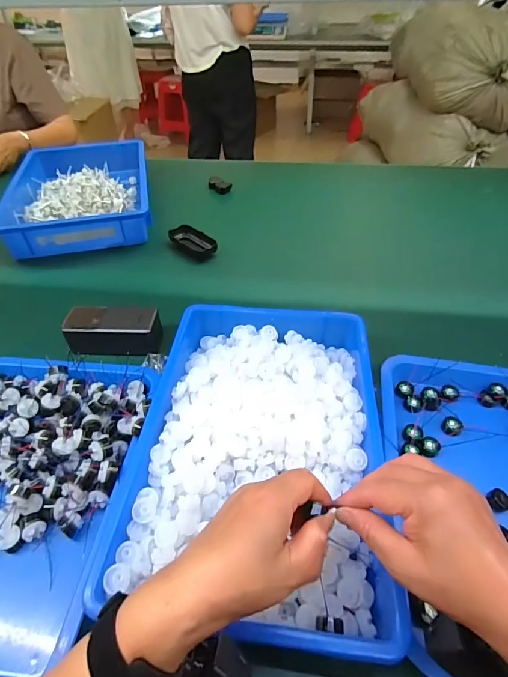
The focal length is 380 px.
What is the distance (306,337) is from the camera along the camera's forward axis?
1.805 feet

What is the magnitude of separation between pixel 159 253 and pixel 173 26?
161.6 centimetres

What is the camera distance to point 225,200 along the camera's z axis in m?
0.96

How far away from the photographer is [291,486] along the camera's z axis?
0.27m

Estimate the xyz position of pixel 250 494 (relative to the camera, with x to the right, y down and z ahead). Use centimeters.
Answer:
(-0.3, 10.7, 26.6)

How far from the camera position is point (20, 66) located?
3.736ft

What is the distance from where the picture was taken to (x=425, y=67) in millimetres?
1799

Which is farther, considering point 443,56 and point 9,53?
point 443,56

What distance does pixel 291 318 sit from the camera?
540 mm

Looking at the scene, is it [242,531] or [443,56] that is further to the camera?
[443,56]

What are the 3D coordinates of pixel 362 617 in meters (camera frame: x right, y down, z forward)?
(0.088, 0.226, 0.316)

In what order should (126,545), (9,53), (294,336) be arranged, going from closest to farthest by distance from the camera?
(126,545) < (294,336) < (9,53)

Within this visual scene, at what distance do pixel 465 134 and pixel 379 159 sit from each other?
63.2 cm

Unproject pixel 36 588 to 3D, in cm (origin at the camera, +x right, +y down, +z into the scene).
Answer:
(-19.8, 22.8, 35.2)

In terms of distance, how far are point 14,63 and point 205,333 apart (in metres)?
1.17

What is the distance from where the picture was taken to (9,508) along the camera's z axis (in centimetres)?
37.7

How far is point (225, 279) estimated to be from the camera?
0.76 m

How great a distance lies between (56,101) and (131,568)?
1488mm

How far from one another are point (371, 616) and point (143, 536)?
205mm

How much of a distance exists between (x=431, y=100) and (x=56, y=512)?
2126 millimetres

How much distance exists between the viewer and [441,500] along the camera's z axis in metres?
0.24

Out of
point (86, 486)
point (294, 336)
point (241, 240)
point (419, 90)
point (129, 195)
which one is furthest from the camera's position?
point (419, 90)

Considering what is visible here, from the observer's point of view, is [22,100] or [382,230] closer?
[382,230]
